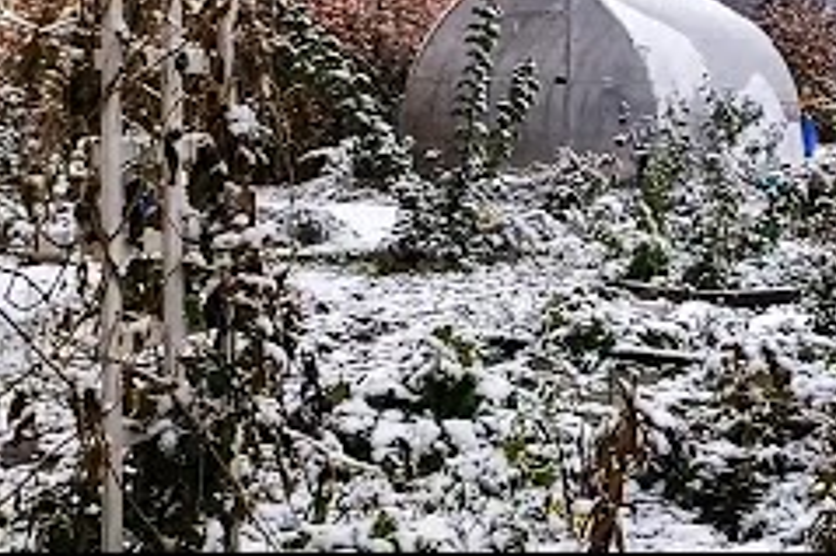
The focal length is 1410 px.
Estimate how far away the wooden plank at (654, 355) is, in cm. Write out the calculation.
Edges: (607, 353), (701, 361)
True span ≈ 27.0 cm
Apparent span = √((701 - 607)² + (361 - 353)²) = 94 px
Distance = focal length × true span / apparent span = 1410 × 27.0 / 94 = 405.0 cm
